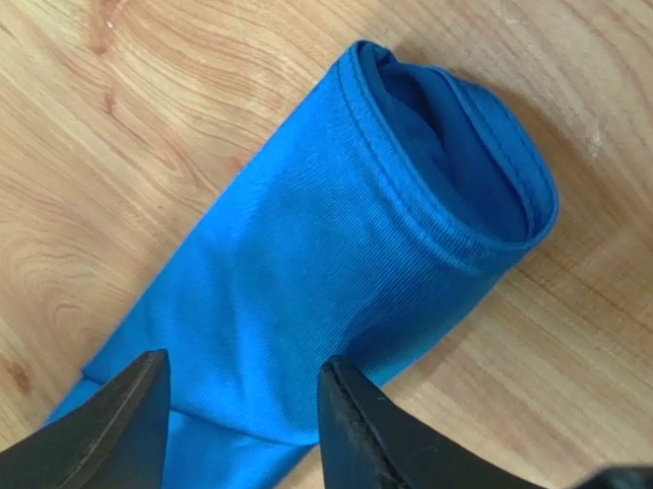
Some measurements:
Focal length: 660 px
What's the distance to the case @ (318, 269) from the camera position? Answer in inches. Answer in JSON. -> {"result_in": 6.1}
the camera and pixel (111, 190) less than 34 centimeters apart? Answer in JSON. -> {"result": true}
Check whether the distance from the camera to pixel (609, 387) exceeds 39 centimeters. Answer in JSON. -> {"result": false}
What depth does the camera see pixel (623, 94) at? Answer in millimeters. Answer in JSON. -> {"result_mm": 157}
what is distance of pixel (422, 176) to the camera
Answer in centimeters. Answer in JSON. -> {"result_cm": 13.5}
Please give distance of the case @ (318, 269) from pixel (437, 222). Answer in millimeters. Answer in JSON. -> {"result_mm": 33}
